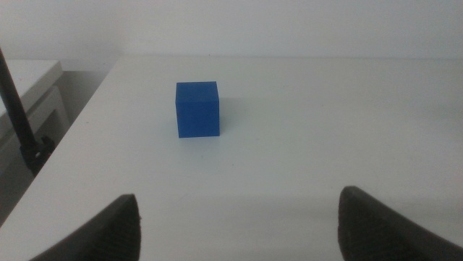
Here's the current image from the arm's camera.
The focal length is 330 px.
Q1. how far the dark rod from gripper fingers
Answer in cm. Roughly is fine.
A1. 42

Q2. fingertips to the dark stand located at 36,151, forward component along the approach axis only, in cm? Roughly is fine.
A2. 31

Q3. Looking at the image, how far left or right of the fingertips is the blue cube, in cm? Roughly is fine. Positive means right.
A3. -4

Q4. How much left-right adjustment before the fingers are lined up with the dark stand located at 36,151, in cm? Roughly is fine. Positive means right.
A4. -27

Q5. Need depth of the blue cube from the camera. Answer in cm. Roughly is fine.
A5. 38

